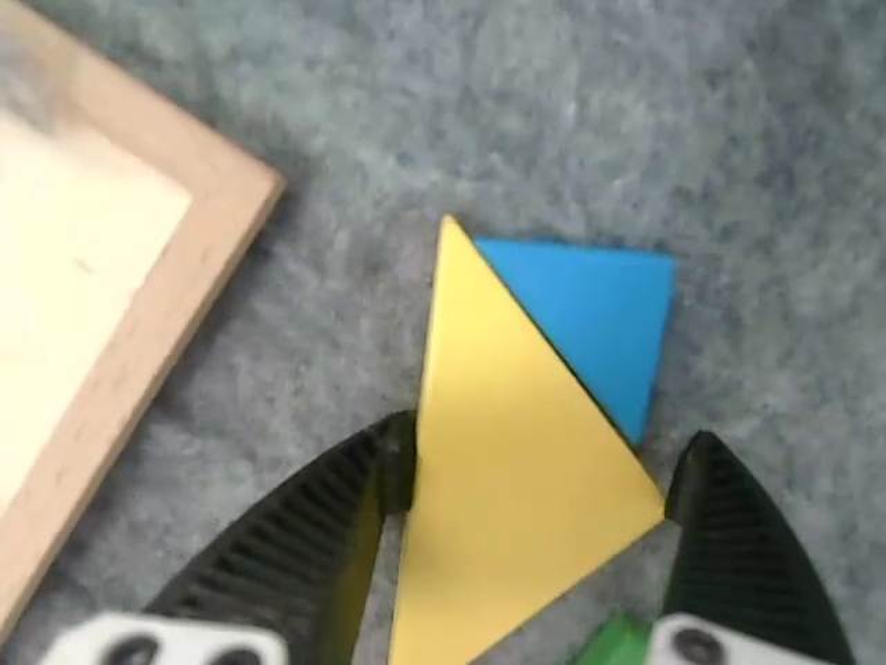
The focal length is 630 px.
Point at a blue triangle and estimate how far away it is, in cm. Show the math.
Location: (597, 326)
Edge pixels: (552, 344), (666, 255)
Apparent span = √((666 - 552)² + (344 - 255)²) = 145 px
Real span ≈ 5.4 cm
Depth = focal length × real span / apparent span = 630 × 5.4 / 145 = 23.5 cm
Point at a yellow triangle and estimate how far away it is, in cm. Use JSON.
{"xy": [519, 456], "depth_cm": 24.2}
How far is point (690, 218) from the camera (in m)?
0.246
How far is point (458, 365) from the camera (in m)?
0.236
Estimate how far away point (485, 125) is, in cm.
23.9
